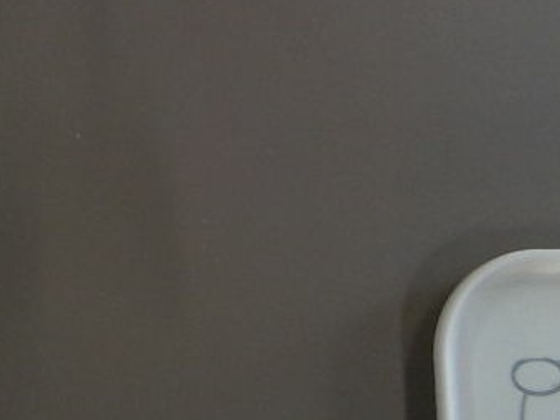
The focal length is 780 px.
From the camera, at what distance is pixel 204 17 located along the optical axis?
0.867ft

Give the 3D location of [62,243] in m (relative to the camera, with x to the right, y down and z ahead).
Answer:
(-0.071, 0.011, 0.253)

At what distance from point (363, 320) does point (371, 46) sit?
0.10 meters

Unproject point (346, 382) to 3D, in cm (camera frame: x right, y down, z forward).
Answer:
(2.2, 5.7, 26.4)

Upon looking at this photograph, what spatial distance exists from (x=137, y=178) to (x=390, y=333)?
0.10 metres

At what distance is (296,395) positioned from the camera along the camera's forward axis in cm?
26.1

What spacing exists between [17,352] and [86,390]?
0.99 inches

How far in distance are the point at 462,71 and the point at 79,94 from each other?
13.4 centimetres

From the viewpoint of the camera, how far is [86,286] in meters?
0.25

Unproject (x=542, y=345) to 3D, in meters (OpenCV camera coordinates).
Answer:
(0.088, 0.046, 0.273)

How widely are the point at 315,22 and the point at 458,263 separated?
0.10 m

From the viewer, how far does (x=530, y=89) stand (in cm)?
28.1

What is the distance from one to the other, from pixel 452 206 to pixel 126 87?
0.390 ft

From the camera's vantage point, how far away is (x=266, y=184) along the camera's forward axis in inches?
10.39

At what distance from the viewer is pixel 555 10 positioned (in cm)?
28.4

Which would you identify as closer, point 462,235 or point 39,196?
point 39,196

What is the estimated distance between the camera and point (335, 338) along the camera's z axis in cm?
26.4

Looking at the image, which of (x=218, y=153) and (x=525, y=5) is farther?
(x=525, y=5)

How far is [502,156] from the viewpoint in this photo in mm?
277

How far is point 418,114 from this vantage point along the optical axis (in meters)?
0.27

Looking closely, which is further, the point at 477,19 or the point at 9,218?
the point at 477,19
